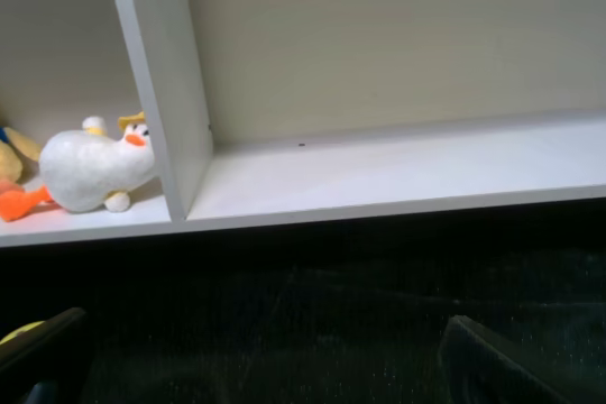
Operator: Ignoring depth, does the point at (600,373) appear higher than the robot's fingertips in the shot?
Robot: no
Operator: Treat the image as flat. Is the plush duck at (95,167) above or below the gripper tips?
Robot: above
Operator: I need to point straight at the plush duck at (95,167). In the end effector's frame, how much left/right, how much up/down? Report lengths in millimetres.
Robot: 153 millimetres to the left, then 48 millimetres down
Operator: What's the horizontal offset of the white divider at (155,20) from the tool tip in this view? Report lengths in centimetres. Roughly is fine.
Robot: 9 centimetres to the left
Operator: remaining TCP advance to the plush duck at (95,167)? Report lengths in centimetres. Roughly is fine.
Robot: 22 centimetres
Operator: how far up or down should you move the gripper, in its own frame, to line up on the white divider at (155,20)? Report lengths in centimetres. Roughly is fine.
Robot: 7 centimetres up
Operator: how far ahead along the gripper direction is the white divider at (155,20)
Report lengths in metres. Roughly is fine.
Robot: 0.24 metres
